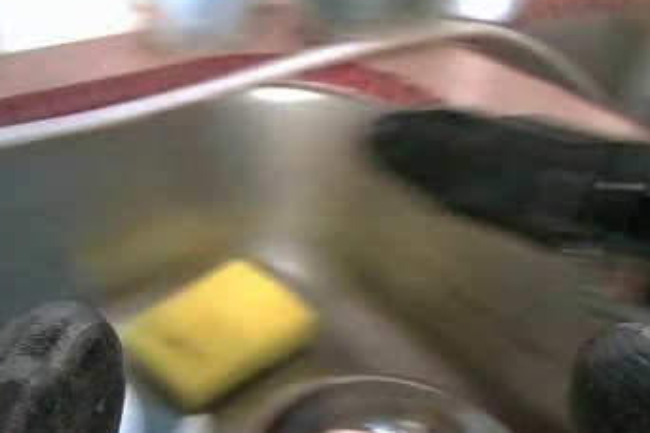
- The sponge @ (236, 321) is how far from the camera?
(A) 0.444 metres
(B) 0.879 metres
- (A)
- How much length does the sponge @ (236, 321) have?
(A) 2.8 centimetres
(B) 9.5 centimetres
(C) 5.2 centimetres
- (B)
